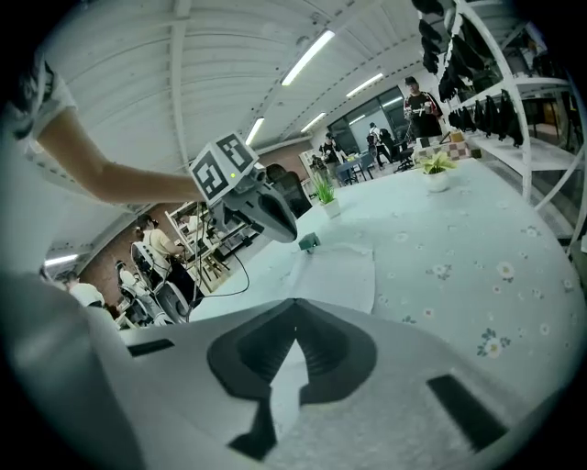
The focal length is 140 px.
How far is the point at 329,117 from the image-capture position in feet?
14.991

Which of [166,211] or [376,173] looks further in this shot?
[376,173]

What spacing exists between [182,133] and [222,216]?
117.04 inches

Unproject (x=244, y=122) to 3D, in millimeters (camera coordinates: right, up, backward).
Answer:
(-1318, 2804, -2953)

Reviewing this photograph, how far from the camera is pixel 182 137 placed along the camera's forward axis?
1.851m

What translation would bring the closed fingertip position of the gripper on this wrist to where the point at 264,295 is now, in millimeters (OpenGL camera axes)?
(-50, -69, -136)

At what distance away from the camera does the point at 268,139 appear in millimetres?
4549

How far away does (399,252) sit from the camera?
167mm

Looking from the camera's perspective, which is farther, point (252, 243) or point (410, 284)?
point (252, 243)

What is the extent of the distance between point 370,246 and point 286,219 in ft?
0.494

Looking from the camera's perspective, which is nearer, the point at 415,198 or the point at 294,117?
the point at 415,198

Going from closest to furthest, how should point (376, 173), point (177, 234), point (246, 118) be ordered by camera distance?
point (246, 118) < point (177, 234) < point (376, 173)

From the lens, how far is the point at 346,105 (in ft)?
13.256

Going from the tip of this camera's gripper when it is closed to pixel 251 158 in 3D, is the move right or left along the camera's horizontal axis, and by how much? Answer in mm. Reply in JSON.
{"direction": "left", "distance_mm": 64}

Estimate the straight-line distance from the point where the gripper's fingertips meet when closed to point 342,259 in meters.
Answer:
0.148

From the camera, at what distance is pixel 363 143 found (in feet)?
15.134

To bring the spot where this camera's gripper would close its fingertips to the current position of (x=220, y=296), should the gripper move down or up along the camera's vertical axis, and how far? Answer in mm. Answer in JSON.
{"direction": "down", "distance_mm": 123}

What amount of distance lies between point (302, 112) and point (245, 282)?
5.330 m

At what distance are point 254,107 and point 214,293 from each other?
12.660ft

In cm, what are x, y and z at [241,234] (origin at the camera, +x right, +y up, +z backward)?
(-156.1, -13.1, -389.3)

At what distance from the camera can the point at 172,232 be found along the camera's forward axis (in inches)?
123.84

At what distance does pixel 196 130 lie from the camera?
2206 millimetres

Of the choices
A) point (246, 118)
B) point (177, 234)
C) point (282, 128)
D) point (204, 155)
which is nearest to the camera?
point (204, 155)

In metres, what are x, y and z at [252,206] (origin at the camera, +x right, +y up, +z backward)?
(-0.067, 0.038, -0.213)

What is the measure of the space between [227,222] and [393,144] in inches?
154.50

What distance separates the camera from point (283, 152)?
4832 mm

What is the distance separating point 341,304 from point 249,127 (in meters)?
4.543
